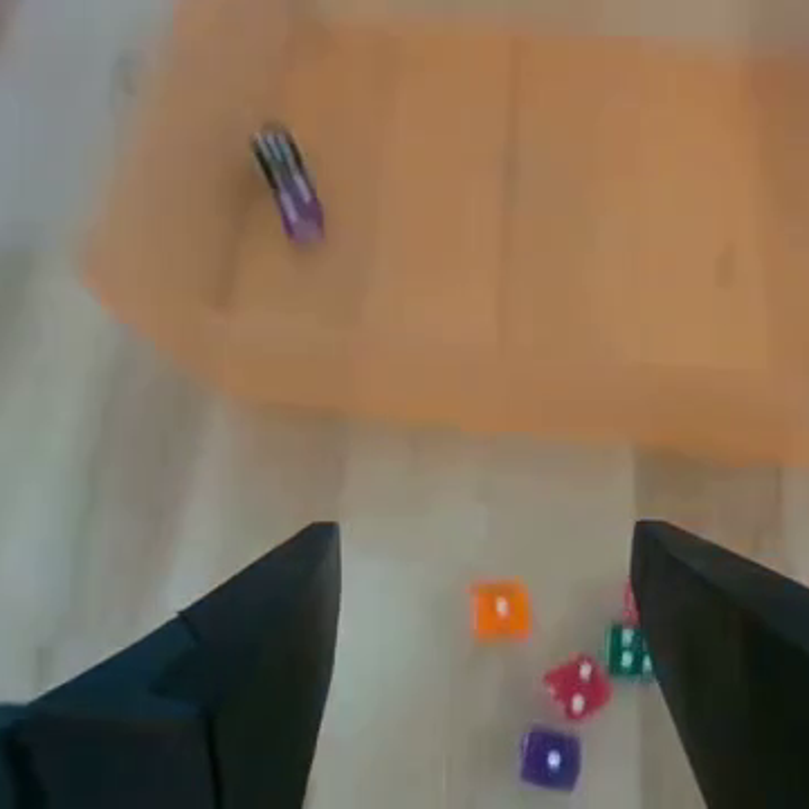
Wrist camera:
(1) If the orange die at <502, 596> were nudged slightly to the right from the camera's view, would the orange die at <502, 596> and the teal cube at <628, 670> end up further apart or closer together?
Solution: closer together
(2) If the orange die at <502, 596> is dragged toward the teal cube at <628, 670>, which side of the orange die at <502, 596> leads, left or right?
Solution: right
